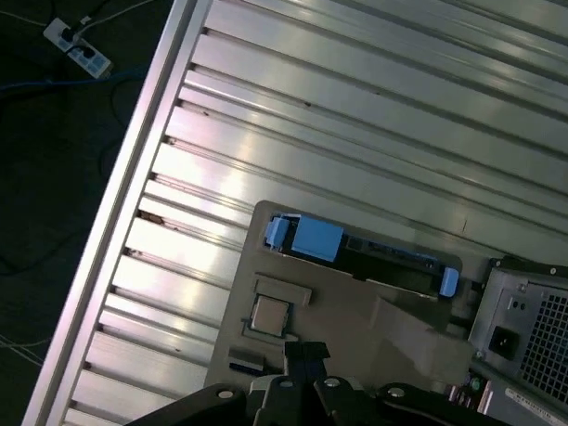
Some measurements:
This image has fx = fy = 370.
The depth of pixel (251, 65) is 38.1 centimeters.
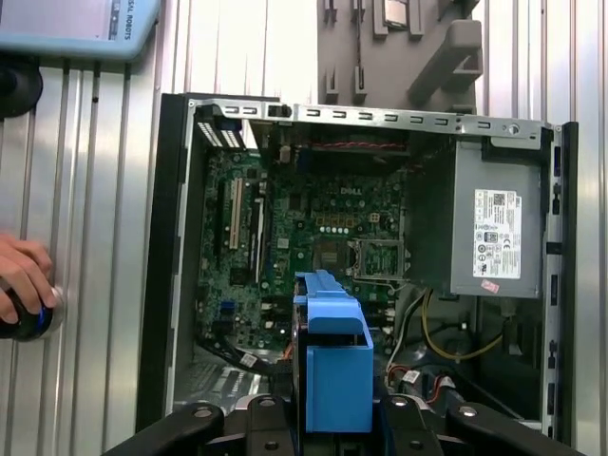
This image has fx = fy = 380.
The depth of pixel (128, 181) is 48.7 centimeters.
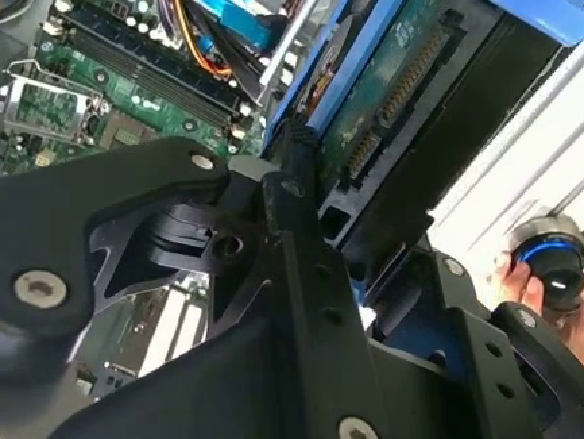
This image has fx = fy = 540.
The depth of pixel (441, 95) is 10.7 centimeters.
